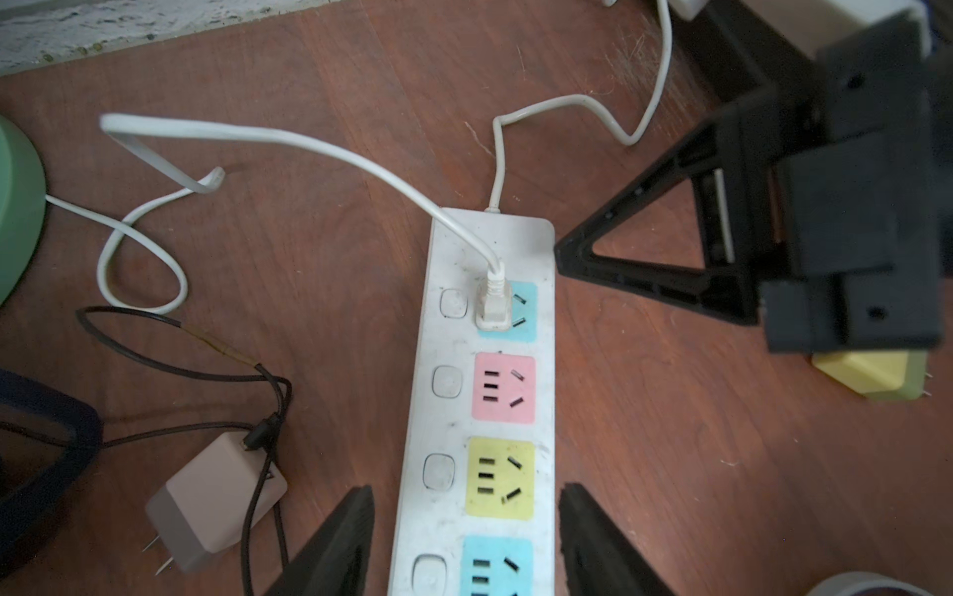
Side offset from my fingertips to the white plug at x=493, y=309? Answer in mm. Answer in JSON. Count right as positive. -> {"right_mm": 11}
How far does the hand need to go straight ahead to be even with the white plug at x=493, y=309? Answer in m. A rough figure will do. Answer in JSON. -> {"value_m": 0.09}
